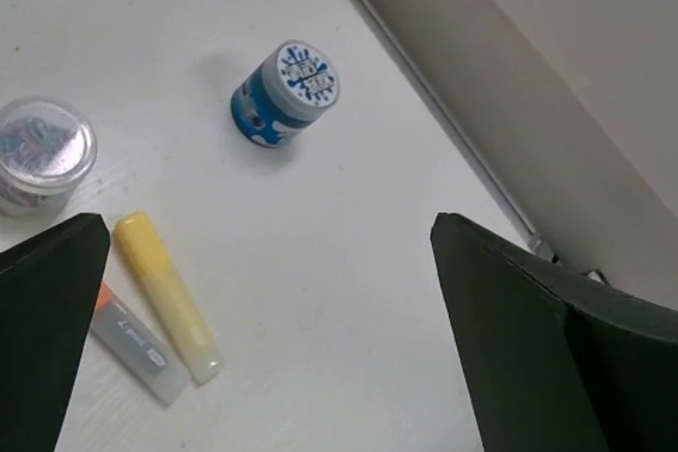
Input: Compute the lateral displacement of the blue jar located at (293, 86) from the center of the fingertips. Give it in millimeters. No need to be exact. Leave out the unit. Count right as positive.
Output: +10
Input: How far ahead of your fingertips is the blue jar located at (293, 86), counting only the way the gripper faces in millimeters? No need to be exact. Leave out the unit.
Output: 229
